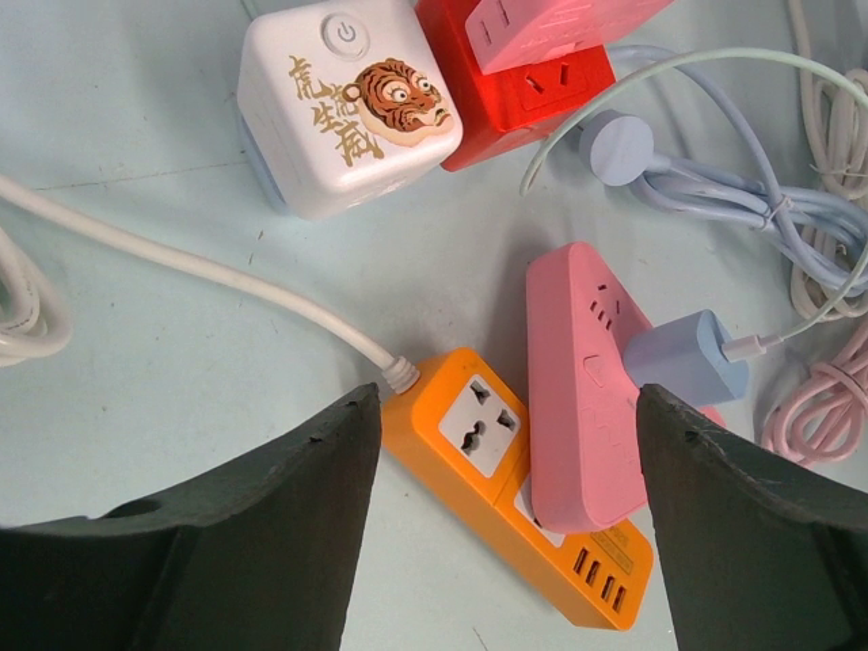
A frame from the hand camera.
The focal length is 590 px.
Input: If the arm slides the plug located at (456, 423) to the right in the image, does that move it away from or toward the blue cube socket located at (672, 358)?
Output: toward
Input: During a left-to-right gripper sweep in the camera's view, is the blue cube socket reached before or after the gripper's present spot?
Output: after
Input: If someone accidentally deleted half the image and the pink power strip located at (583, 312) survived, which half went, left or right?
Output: left
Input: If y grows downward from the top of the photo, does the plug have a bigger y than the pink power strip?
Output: yes
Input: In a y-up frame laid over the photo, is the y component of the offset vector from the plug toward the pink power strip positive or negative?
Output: positive
